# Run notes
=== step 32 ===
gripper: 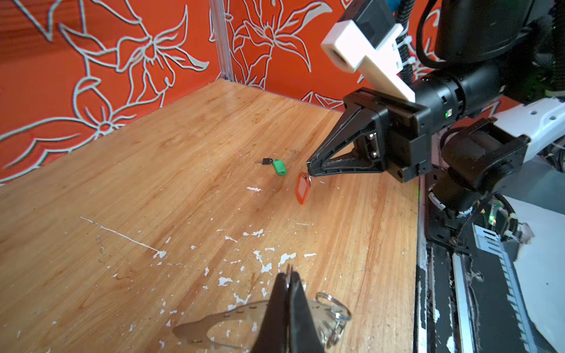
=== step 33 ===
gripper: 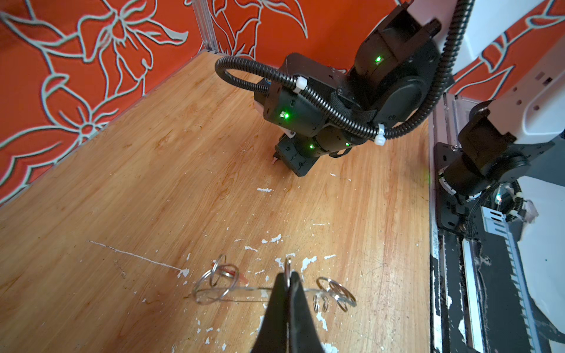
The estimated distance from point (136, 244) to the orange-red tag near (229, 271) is 160 mm.
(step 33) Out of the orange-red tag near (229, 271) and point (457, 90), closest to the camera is the orange-red tag near (229, 271).
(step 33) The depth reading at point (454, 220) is 346 mm.
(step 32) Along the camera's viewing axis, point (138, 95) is 566 mm out.
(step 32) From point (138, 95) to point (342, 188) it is 609 mm.
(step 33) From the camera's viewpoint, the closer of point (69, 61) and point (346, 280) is point (346, 280).
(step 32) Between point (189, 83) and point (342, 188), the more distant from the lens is point (189, 83).
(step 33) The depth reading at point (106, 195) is 369 mm.
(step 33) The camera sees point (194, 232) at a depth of 334 mm.
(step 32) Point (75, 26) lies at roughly 418 mm from the camera.
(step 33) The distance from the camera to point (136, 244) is 321 mm.
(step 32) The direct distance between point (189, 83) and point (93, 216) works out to 516 mm.
